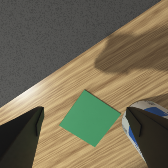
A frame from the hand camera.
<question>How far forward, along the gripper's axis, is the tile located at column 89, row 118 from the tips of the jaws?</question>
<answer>around 100 mm</answer>
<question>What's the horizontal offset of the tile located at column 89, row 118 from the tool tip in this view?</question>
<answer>18 mm to the right</answer>
